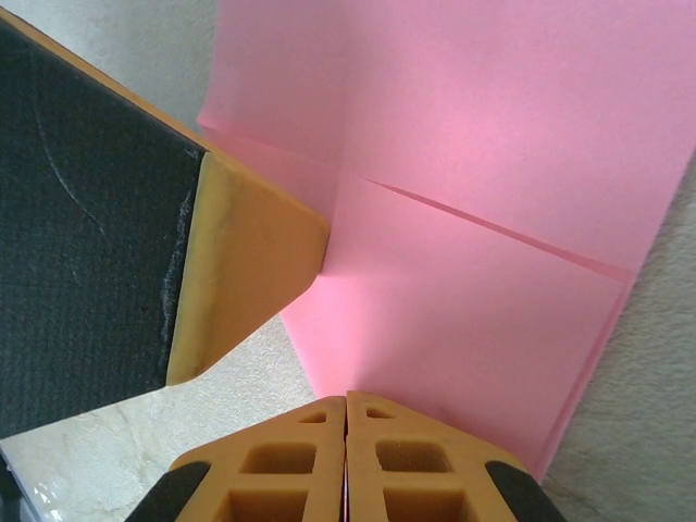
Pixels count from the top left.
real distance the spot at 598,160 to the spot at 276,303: 6 cm
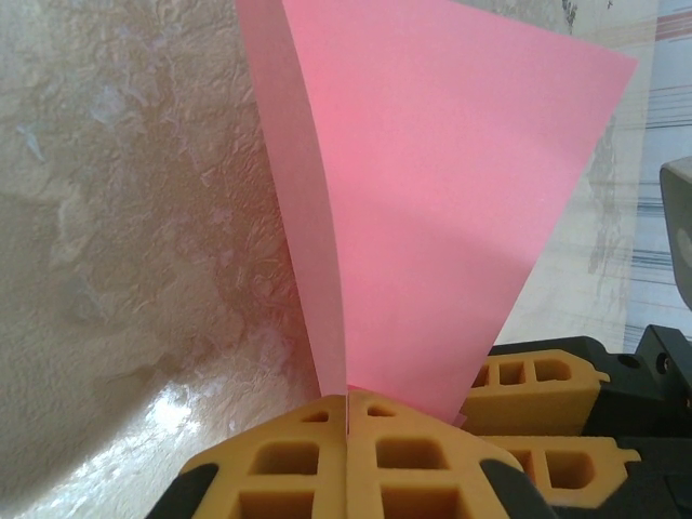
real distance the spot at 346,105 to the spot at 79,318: 9 cm
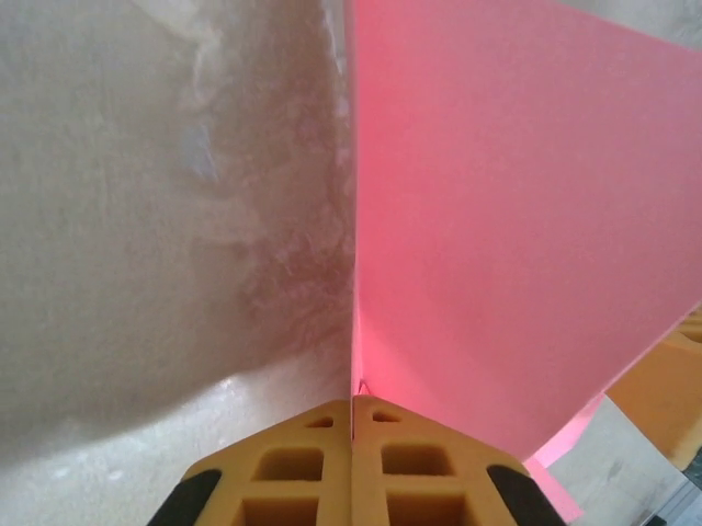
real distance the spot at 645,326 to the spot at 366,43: 9 cm
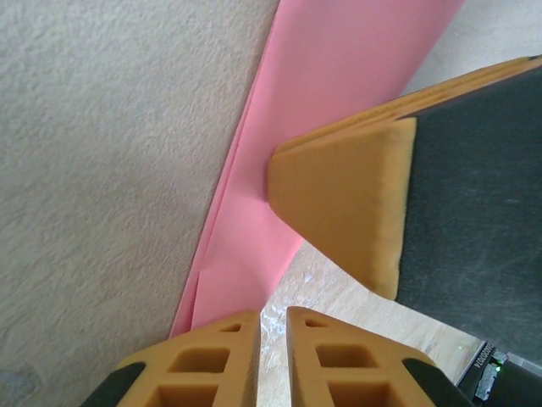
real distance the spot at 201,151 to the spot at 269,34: 3 cm
